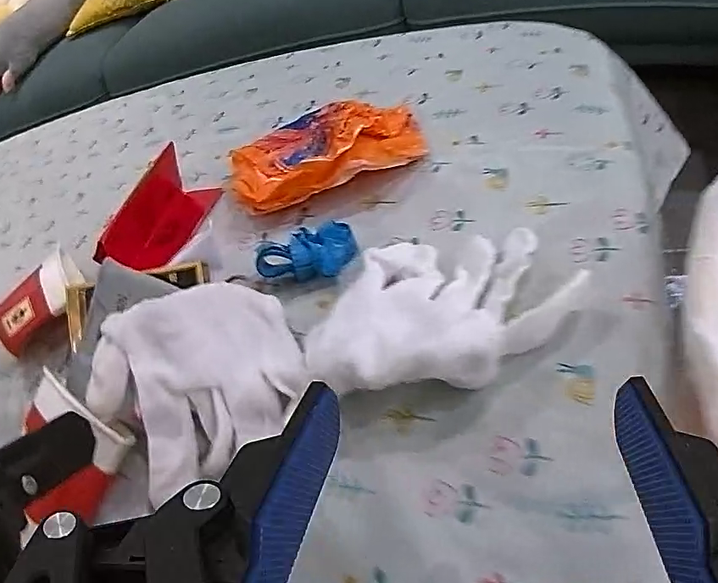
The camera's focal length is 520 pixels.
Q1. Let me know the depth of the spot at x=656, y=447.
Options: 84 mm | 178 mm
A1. 84 mm

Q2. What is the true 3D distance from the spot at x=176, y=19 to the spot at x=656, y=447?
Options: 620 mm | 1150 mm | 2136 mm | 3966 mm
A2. 1150 mm

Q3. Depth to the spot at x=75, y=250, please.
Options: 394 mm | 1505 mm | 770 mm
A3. 394 mm

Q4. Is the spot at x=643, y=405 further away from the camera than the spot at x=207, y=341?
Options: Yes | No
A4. No

